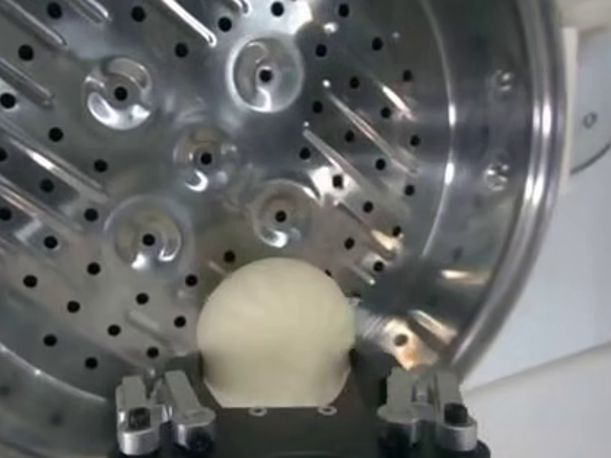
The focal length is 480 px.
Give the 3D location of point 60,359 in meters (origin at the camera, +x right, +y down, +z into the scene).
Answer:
(-0.133, 0.071, 0.245)

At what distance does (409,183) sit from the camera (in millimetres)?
287

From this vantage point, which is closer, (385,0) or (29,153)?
(29,153)

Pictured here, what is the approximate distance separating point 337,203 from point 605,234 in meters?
0.401

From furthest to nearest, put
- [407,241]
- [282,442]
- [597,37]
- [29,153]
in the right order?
[597,37], [407,241], [29,153], [282,442]

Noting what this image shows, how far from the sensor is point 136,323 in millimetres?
255

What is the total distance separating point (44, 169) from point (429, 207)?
21.0 centimetres

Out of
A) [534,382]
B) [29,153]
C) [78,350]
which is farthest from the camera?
[534,382]

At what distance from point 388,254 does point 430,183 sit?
48 mm

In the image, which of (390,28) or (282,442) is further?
(390,28)

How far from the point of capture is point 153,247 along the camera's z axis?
0.249m

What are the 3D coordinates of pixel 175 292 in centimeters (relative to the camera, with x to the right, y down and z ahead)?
(-7.2, 3.5, 25.8)

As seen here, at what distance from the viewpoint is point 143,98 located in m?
0.232

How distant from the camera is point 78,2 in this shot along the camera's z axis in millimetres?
214

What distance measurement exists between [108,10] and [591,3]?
36.0 centimetres

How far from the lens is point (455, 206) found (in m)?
0.280

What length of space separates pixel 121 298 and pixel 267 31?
158 millimetres

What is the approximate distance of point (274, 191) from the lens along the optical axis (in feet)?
0.864

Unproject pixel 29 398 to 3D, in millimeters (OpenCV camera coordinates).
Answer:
(-139, 86, 226)

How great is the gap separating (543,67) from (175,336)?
22.3 cm

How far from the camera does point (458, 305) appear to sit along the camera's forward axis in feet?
0.816

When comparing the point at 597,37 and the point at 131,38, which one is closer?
the point at 131,38

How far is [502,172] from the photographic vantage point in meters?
0.250
